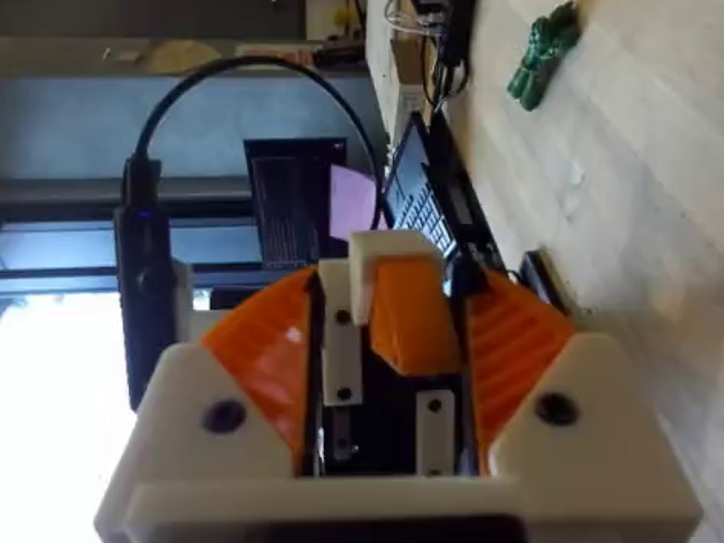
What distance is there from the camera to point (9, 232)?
330.0 cm

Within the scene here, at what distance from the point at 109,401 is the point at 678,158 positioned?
3125mm

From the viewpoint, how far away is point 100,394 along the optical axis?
2977 millimetres

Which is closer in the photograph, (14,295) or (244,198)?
(14,295)

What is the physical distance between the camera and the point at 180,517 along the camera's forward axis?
0.095 meters

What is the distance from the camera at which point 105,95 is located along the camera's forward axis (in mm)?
3183

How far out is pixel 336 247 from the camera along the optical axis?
2.663m

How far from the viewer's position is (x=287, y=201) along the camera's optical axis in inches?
95.81

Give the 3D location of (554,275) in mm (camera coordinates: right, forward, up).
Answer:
(166, 482, -3)

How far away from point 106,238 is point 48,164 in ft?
1.862

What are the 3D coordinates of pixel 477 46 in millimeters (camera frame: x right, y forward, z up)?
(144, 690, 279)

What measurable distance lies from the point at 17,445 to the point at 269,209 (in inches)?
67.39

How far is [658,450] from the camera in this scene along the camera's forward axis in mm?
110

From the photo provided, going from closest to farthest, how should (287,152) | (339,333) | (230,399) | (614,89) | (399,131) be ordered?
(230,399) < (339,333) < (614,89) < (399,131) < (287,152)

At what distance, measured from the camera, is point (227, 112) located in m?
3.584

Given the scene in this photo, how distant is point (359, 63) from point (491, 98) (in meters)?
3.441

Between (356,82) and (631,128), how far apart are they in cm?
348.1

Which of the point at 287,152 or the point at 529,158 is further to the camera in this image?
the point at 287,152

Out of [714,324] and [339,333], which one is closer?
[339,333]

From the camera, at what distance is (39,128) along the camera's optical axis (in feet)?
10.644

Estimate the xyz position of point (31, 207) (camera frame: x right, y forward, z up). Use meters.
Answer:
(-1.959, 3.371, 0.379)

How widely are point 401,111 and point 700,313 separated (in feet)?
4.579

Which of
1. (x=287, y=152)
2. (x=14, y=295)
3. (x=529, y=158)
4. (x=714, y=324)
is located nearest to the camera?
(x=714, y=324)
